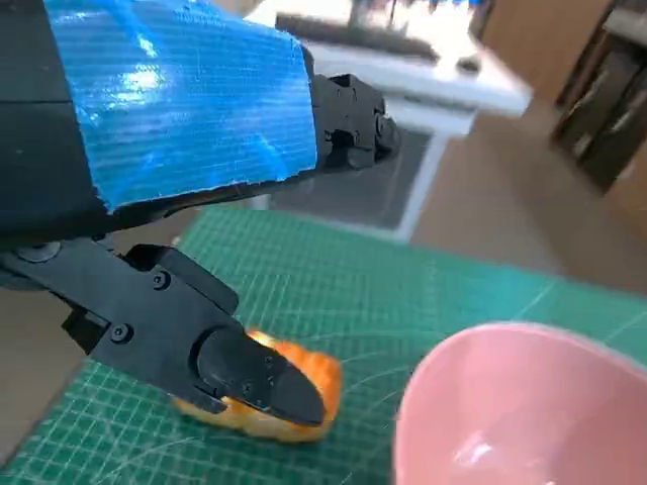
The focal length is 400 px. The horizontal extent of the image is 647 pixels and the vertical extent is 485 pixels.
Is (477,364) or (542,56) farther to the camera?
(542,56)

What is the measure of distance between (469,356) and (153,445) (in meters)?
0.202

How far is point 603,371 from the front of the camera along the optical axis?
241mm

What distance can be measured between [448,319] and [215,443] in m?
0.232

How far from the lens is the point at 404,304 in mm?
382

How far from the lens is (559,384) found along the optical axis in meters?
0.252

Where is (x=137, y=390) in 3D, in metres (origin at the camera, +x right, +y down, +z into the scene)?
(-0.125, 0.099, 0.267)

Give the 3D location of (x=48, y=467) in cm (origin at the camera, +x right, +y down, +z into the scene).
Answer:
(-15.6, 12.7, 22.4)

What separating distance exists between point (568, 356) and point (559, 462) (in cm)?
7.2

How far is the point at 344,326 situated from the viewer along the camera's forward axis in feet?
1.135

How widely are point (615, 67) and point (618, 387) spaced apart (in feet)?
9.353

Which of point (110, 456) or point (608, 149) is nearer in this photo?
point (110, 456)

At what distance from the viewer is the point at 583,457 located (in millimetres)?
249

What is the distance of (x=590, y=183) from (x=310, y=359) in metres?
2.647

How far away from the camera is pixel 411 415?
0.642 ft

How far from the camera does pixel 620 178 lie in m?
2.067

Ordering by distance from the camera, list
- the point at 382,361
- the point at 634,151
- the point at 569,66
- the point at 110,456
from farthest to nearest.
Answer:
1. the point at 569,66
2. the point at 634,151
3. the point at 382,361
4. the point at 110,456

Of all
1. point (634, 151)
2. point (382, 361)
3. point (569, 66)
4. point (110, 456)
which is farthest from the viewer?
point (569, 66)

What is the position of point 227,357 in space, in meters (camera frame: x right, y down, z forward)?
(-0.023, 0.027, 0.097)

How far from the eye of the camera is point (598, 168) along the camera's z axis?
7.513 feet

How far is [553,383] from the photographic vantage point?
25.3 centimetres

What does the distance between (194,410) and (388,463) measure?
0.132 metres

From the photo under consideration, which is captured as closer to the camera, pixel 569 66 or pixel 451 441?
pixel 451 441
